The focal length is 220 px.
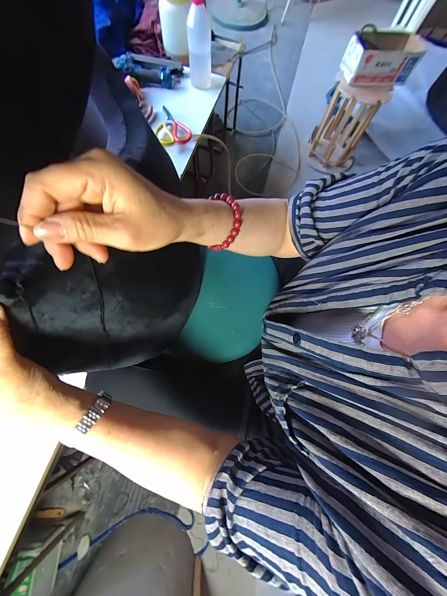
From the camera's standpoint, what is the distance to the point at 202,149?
1.077 m

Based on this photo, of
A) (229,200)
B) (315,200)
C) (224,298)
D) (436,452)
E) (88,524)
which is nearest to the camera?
(436,452)

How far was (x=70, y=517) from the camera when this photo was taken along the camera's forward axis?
2.237 ft

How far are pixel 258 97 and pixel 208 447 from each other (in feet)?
5.466

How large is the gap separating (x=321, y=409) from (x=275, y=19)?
79.98 inches

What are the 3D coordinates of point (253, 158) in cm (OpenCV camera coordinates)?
(15.5, -73.1, 113.5)

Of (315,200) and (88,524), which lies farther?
(88,524)

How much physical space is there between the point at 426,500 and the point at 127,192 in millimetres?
253

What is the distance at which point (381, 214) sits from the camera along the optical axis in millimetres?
203

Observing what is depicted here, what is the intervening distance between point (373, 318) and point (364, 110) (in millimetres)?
1209

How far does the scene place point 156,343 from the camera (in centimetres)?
40.2

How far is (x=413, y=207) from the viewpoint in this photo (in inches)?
7.19

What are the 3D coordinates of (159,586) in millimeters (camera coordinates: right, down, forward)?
(-145, 652, 489)

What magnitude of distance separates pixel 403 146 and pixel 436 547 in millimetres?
1430

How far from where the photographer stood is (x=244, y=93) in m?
1.218

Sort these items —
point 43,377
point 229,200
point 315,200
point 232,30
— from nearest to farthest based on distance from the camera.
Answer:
point 43,377 → point 229,200 → point 315,200 → point 232,30

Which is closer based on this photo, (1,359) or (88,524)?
(1,359)

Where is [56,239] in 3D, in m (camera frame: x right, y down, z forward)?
(-0.115, -0.040, 0.148)

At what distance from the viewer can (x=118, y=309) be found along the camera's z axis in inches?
10.22

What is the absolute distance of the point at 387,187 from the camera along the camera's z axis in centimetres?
21.1

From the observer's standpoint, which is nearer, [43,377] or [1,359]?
[1,359]

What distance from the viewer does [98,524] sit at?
692 mm

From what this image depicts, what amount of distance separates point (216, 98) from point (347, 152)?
0.682m
